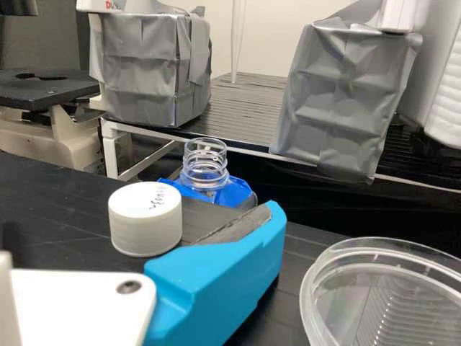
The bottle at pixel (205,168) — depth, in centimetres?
25.6 cm
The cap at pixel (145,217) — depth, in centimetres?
16.3 cm
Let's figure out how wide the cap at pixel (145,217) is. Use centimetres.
3.9 cm
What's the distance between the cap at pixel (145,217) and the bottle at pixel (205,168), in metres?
0.100 m
